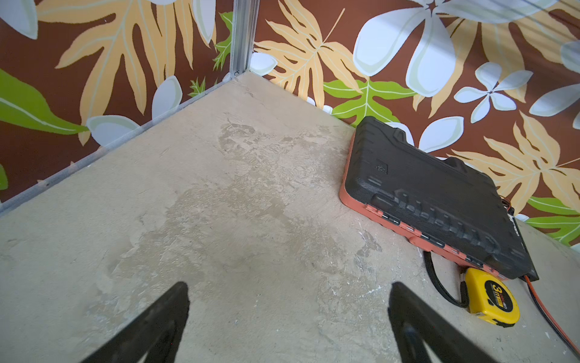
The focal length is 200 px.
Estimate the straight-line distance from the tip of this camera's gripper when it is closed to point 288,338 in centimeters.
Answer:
13.6

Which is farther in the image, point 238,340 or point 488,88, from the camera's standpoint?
point 488,88

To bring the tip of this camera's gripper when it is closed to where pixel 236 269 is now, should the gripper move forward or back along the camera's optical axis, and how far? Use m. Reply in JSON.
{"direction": "forward", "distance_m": 0.124}

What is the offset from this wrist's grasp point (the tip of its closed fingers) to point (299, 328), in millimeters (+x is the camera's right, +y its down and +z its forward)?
(11, 88, 108)

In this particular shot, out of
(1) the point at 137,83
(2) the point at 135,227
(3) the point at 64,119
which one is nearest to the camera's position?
(2) the point at 135,227

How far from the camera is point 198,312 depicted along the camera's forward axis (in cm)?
18.7

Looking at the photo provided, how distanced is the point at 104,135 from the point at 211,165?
16.3cm

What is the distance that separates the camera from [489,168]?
0.436m

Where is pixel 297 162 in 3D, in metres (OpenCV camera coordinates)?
(0.014, -0.026, 0.340)

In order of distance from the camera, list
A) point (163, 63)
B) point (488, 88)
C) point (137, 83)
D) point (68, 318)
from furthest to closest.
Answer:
1. point (488, 88)
2. point (163, 63)
3. point (137, 83)
4. point (68, 318)

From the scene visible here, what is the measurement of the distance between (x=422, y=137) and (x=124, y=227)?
1.785 feet

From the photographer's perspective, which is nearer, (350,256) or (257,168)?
(350,256)

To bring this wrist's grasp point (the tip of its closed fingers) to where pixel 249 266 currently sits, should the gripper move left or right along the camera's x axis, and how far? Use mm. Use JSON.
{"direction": "left", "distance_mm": 42}

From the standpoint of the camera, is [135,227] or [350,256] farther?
[350,256]

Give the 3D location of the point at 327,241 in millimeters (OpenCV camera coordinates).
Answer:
(51, 77, 269)

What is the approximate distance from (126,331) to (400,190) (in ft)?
0.983

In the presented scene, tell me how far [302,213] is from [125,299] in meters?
0.201

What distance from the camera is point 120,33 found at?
0.830 ft

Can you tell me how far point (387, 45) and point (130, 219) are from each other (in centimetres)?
48.0

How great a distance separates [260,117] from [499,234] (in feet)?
1.333

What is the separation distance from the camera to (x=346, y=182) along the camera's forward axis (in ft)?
0.976

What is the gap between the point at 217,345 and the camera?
0.177 m

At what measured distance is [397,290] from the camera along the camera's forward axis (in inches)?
3.47

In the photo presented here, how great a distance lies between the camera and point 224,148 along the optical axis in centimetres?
31.2

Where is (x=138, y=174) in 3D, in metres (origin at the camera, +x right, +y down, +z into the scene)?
(-0.183, -0.005, 0.248)

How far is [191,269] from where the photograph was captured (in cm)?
20.5

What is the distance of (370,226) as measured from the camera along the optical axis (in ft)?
1.001
